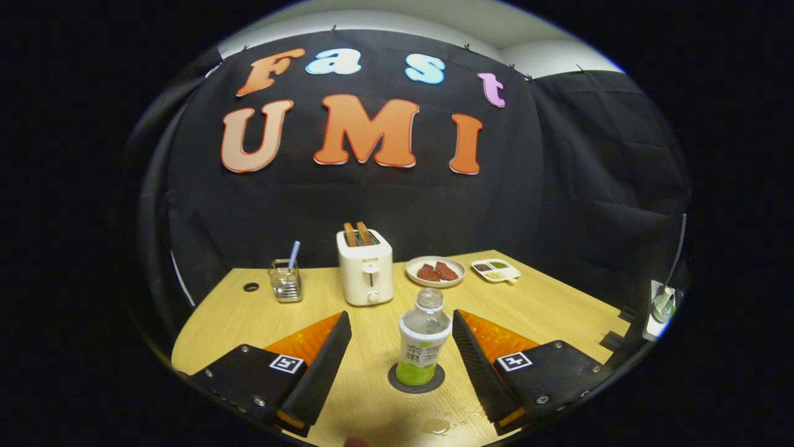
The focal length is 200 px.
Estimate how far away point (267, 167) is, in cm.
52.3
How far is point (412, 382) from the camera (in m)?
0.21
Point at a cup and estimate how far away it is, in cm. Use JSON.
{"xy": [285, 277], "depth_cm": 44.3}
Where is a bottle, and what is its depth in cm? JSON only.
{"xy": [425, 323], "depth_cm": 17.6}
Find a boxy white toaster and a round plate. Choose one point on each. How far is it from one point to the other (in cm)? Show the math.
Boxy white toaster: at (365, 259), depth ≈ 41.8 cm
Round plate: at (414, 264), depth ≈ 68.0 cm
Difference across the image ≈ 13.4 cm
Depth difference = 68.0 - 41.8 = 26.2 cm
Distance = sqrt(difference across the image^2 + depth difference^2) = sqrt(13.4^2 + 26.2^2) = 29.4 cm
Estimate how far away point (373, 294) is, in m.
0.44
